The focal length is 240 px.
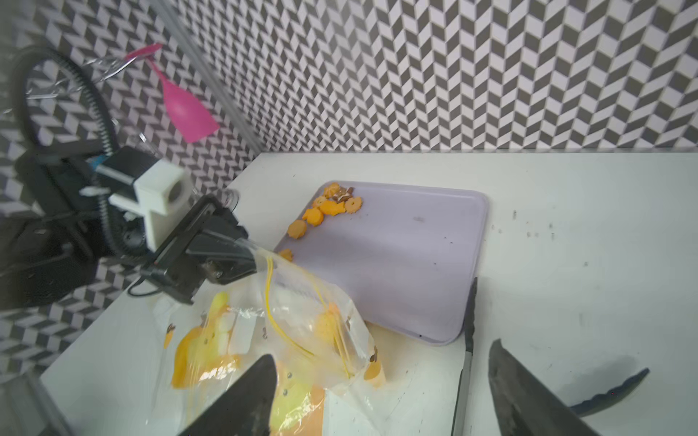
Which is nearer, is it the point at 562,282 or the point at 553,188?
the point at 562,282

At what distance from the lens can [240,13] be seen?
0.557 meters

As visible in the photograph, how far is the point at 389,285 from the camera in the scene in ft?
1.237

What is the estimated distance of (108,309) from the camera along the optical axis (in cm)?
53.5

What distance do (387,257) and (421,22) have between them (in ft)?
1.268

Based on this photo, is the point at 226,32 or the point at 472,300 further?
the point at 226,32

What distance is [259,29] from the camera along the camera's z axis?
1.848ft

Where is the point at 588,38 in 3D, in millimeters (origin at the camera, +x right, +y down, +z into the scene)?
(333, -253, 356)

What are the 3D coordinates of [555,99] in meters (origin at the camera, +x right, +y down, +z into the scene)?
(0.336, -0.201, 0.419)

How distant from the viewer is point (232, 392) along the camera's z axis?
7.5 cm

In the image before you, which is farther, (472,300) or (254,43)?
(254,43)

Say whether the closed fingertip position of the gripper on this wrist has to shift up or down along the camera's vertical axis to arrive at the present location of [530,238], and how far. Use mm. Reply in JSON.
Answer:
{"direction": "up", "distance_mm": 30}

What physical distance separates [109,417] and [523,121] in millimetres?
829

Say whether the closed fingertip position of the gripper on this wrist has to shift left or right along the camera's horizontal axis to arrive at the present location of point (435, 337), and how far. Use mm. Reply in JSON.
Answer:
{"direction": "right", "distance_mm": 97}

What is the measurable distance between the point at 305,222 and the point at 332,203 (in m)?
0.069

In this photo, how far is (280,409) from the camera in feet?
1.011

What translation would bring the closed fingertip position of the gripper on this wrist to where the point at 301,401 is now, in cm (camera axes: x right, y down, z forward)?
(-7.4, 15.8, 21.2)

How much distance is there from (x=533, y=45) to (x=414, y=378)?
493 mm

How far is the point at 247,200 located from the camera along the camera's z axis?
0.661 m

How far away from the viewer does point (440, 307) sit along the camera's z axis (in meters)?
0.336

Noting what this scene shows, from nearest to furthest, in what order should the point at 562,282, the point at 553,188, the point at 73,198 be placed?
the point at 73,198 < the point at 562,282 < the point at 553,188

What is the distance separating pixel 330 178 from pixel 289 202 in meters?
0.115

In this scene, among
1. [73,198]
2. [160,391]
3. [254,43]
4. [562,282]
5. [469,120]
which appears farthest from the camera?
[254,43]

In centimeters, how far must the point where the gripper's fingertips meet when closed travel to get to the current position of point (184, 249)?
21.9

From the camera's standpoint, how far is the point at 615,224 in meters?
0.349

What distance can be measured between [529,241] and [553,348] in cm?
14.3

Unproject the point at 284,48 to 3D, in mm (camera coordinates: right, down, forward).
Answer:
(-173, -382, 569)
